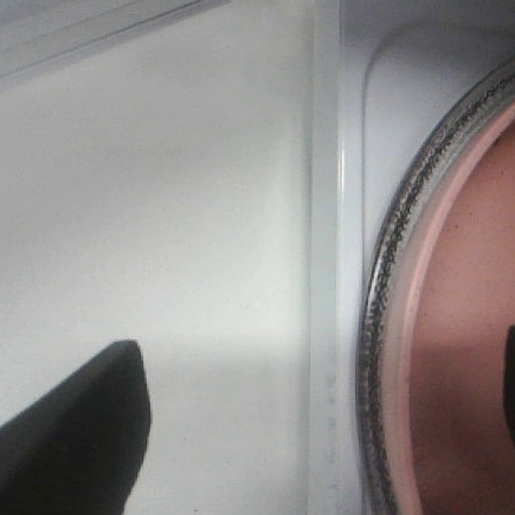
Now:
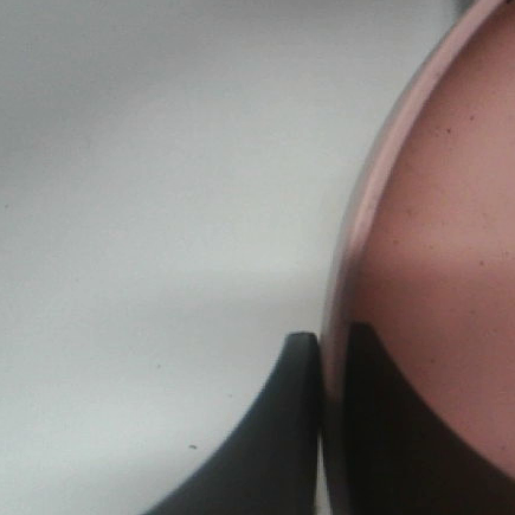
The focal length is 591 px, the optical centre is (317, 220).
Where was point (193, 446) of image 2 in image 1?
out of view
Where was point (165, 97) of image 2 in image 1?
[0, 295]
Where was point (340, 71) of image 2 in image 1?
[185, 262]
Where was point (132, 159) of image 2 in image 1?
out of view
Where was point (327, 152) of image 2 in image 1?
[170, 340]
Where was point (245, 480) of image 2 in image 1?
on the gripper
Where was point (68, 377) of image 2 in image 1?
out of view
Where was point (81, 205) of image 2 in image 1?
out of view
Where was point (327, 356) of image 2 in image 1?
on the gripper
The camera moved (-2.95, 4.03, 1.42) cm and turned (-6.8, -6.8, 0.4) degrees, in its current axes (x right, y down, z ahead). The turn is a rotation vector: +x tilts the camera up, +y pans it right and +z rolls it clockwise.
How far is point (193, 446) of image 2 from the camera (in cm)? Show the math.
Same point in image 1: out of view, so can't triangulate
Depth ≈ 19.7 cm
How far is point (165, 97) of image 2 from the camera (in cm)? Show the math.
Same point in image 1: (0, 295)
Lens distortion: small
With the camera's turn undone = (0, 295) rotated by (6.8, 6.8, -0.4) degrees = (88, 224)
Shift in y = 224 - 97 = 127 px
Pixels from centre = 224 - 220 = 4 px
Depth = (focal length * move down - pixels from centre * move ahead) / shift = (591 * 4.03 - 4 * 1.42) / 127 = (2381.73 - 5.68) / 127 = 2376.05 / 127 = 18.7 cm
